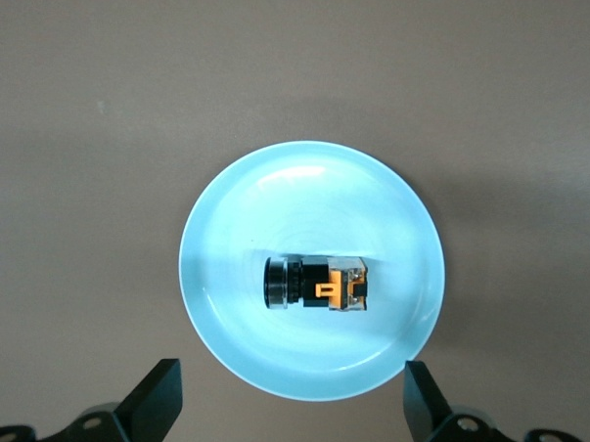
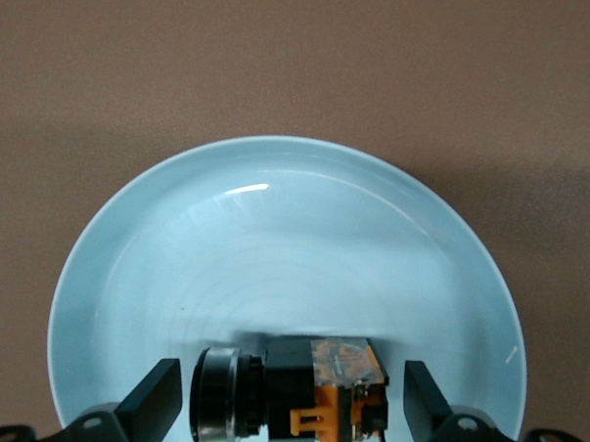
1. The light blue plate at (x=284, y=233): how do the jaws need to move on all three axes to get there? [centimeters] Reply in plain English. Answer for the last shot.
Move 0.2cm to the left, 6.5cm up and 1.0cm back.
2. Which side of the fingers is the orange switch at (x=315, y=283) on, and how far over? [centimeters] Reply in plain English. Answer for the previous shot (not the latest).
About 1.0cm to the right, I think.
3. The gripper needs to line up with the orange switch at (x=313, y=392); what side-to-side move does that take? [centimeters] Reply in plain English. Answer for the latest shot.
Maybe 0.9cm to the right.
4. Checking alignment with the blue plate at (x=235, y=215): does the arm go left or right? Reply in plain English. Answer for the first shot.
left
